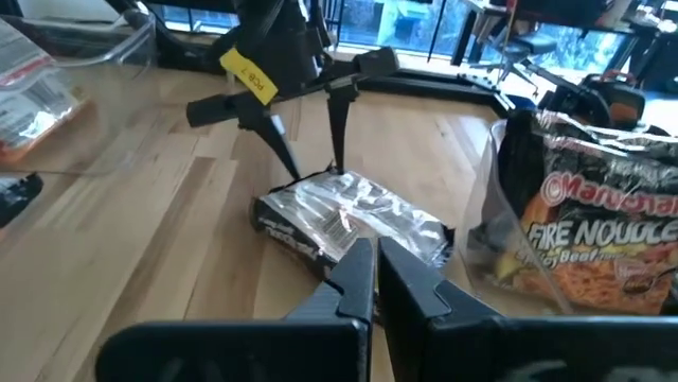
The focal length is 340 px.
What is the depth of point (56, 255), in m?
0.241
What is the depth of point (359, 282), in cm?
7.2
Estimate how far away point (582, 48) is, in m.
3.055
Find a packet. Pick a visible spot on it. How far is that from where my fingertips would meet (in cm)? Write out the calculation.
Where the fingertips would meet: at (379, 249), depth ≈ 10.9 cm
Packet: at (573, 240), depth ≈ 23.9 cm
Forward = object depth − fingertip depth = 23.9 − 10.9 = 13.0 cm
Right of the fingertips ≈ 14.9 cm
Down from the fingertips ≈ 1.6 cm
Total distance = √(forward² + right² + down²) = √(13.0² + 14.9² + 1.6²) = 19.8 cm
